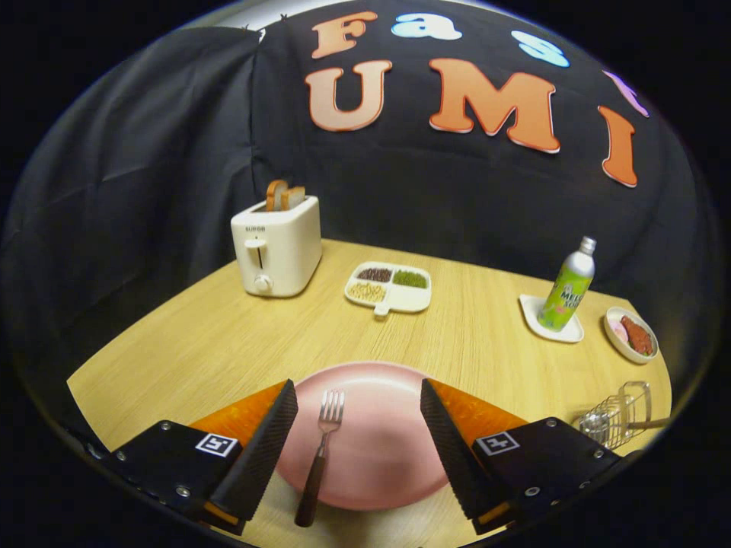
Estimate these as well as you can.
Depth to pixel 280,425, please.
Somewhere near 98 millimeters.

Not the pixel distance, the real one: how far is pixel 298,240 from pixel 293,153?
About 582 millimeters apart.

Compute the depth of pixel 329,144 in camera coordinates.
Roughly 695 millimeters from the viewpoint.

